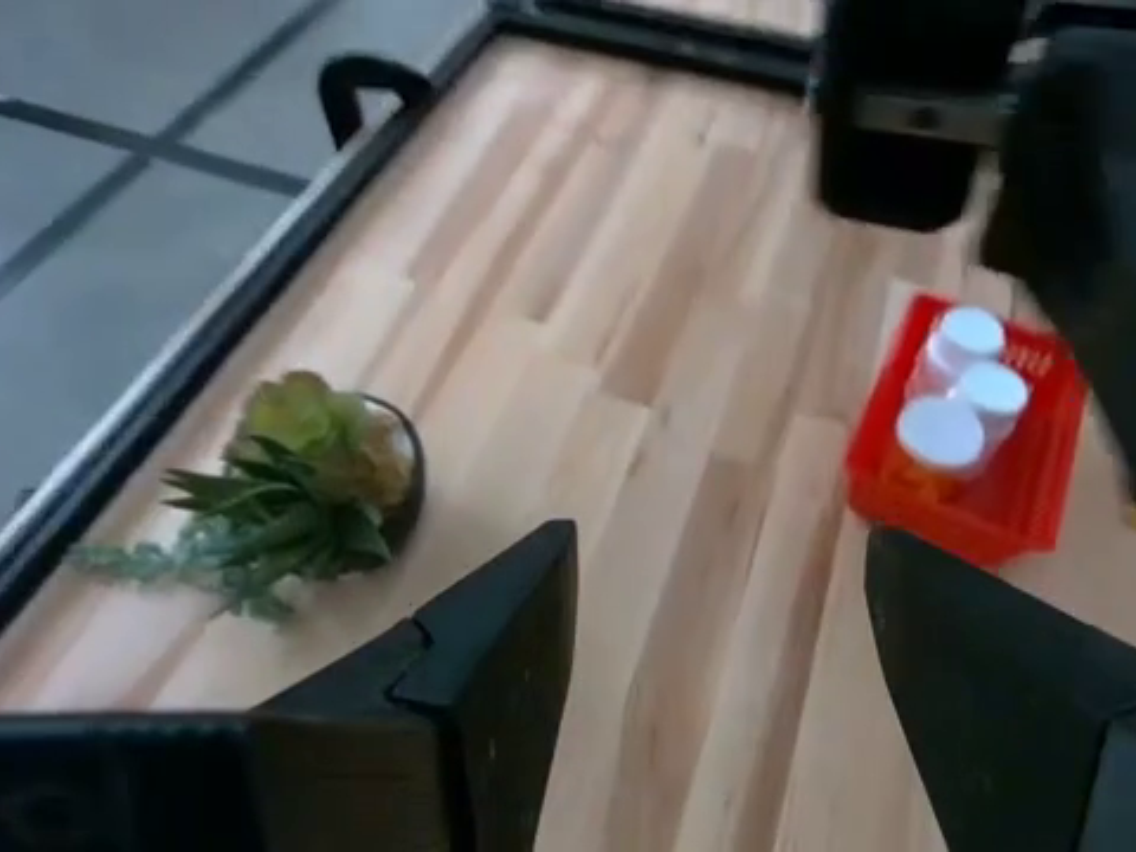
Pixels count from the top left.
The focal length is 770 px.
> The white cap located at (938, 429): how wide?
Roughly 4.6cm
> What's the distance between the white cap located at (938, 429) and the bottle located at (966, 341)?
Roughly 6.7cm
